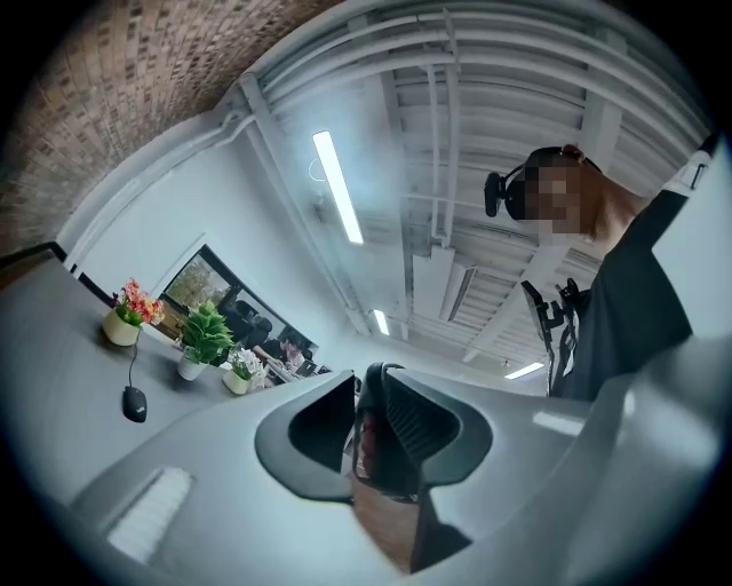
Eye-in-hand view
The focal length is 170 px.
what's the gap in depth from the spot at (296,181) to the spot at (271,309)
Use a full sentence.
The spot at (271,309) is more remote from the camera than the spot at (296,181) by 108 cm.

